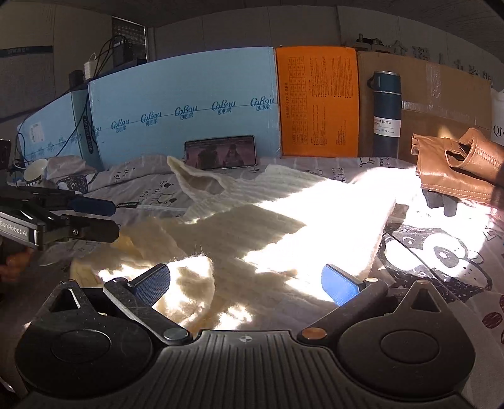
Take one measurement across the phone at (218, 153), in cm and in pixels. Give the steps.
True size ≈ 15.9 cm
Edge pixels: (184, 157), (255, 150)
Apparent size = √((255 − 184)² + (157 − 150)²) = 71 px
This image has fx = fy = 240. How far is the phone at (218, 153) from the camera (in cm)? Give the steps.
Distance from the camera = focal length × true size ÷ apparent size = 240 × 15.9 ÷ 71 = 53.7 cm
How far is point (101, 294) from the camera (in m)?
0.07
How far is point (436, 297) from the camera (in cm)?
6.1
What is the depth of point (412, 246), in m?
0.20
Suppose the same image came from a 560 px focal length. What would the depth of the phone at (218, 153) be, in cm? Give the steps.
Distance from the camera = focal length × true size ÷ apparent size = 560 × 15.9 ÷ 71 = 125.4 cm
